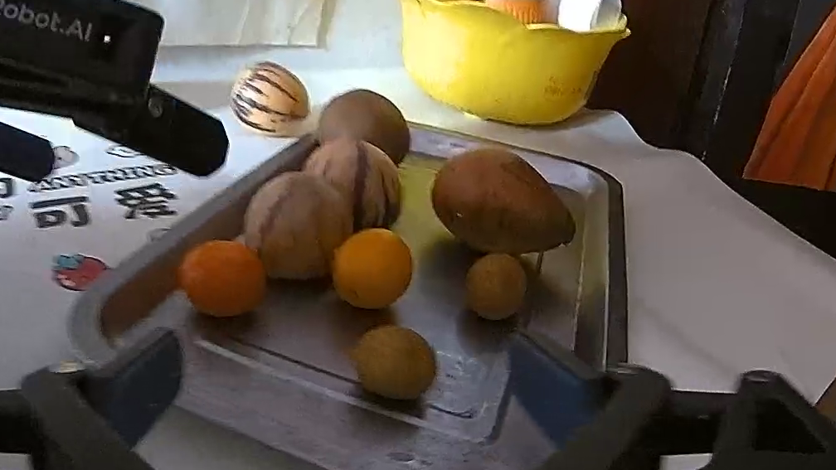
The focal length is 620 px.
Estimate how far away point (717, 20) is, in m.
0.639
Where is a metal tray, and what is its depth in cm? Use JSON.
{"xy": [611, 248], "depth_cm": 29.9}
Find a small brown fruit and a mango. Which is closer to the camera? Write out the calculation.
Small brown fruit: at (396, 361), depth ≈ 20.6 cm
Mango: at (502, 202), depth ≈ 28.7 cm
Comparison: 20.6 < 28.7
Closer: small brown fruit
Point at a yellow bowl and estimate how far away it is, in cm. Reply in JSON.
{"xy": [506, 65], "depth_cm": 44.9}
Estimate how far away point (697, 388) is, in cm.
22.3
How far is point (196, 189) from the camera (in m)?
0.343
